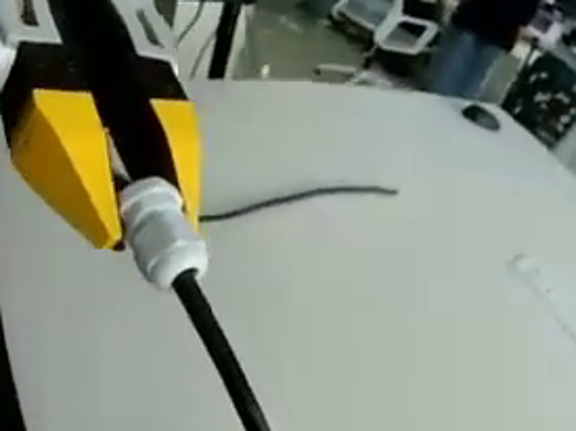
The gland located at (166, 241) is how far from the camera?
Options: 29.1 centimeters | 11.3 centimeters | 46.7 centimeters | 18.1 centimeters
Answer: 11.3 centimeters
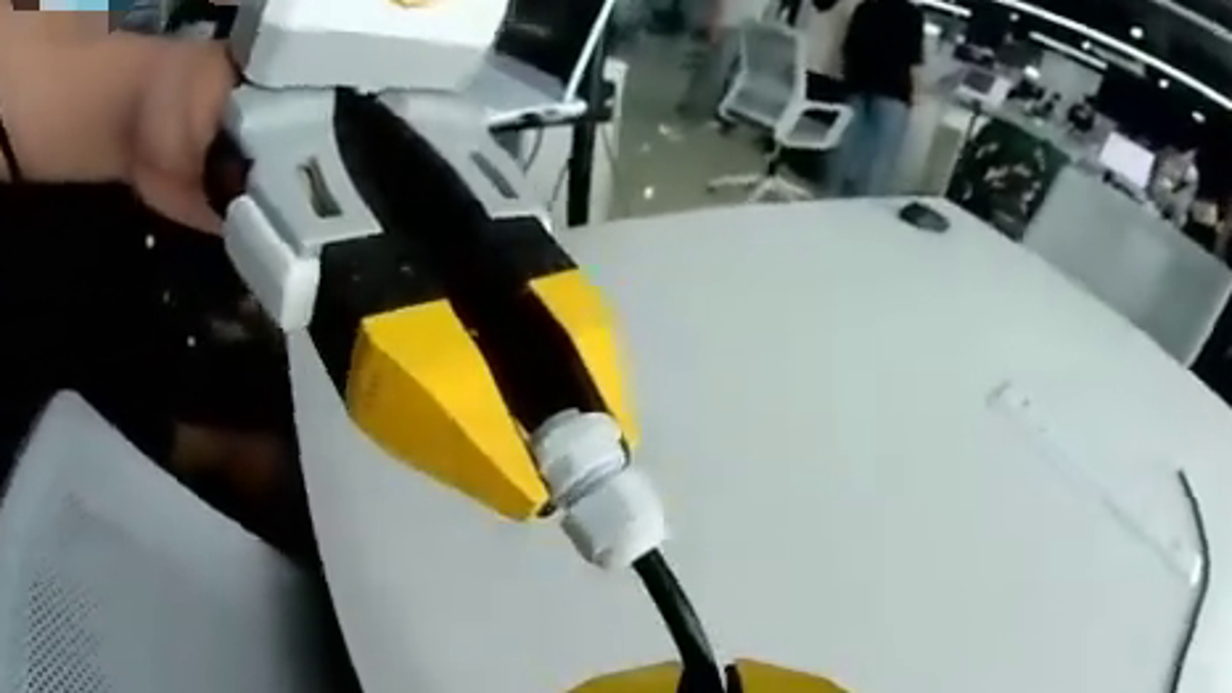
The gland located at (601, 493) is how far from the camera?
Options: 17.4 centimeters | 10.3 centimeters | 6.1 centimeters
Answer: 10.3 centimeters
